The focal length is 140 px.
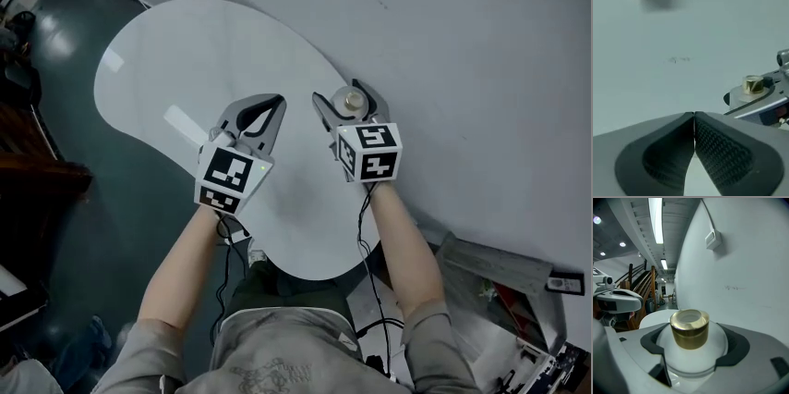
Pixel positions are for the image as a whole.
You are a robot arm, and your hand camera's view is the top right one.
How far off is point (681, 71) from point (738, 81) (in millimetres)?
180

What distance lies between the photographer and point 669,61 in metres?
0.389

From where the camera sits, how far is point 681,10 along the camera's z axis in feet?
1.105

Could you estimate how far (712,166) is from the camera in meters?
0.102

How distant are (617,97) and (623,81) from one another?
58 millimetres

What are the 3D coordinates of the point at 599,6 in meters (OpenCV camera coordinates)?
(-0.298, -0.263, 0.321)

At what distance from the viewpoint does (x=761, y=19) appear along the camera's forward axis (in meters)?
0.352

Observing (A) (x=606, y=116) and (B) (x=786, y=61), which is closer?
(B) (x=786, y=61)

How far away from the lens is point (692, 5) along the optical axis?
0.333m

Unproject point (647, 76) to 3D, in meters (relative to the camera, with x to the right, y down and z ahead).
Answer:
(-0.131, -0.061, 0.403)

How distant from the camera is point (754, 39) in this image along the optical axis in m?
0.374

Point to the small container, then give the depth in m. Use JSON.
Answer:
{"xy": [754, 85], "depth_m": 0.192}

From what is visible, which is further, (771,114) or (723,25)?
(723,25)

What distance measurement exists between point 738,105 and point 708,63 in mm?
226

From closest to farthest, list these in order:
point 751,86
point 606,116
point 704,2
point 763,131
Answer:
point 763,131 → point 751,86 → point 704,2 → point 606,116

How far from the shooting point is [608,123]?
1.504ft

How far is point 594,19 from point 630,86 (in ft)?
0.810

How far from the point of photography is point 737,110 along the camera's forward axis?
17.2 centimetres
